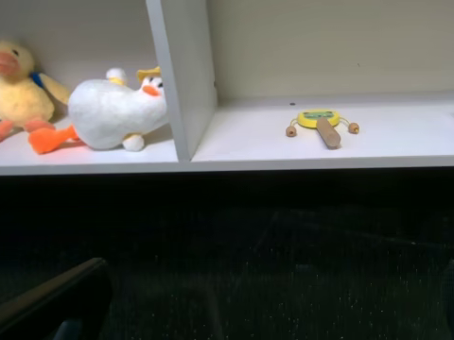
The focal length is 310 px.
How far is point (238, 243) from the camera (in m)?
0.34
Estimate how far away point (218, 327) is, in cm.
25.4
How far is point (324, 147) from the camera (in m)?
0.33
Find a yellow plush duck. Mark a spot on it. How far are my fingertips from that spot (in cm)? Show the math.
Where the fingertips would meet: at (259, 268), depth ≈ 9.9 cm
Yellow plush duck: at (24, 105), depth ≈ 39.2 cm
Ahead = object depth − fingertip depth = 39.2 − 9.9 = 29.3 cm
Right of the fingertips ≈ -29.9 cm
Down from the fingertips ≈ -11.7 cm
Total distance = √(ahead² + right² + down²) = √(29.3² + (-29.9)² + (-11.7)²) = 43.5 cm
